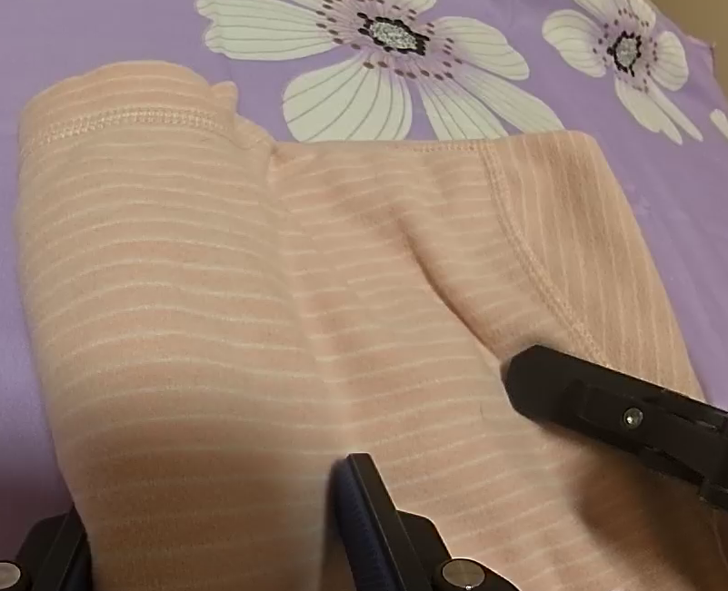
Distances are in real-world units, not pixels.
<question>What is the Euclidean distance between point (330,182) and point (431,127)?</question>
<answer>120 mm</answer>
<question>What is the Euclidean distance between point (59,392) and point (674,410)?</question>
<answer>133 mm</answer>
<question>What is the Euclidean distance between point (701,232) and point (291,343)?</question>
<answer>356 mm</answer>
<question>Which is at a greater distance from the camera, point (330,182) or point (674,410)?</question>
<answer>point (330,182)</answer>
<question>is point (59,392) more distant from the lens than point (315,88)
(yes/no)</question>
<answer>no</answer>
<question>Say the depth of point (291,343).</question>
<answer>119 mm</answer>
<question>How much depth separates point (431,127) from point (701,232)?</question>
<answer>86 mm</answer>
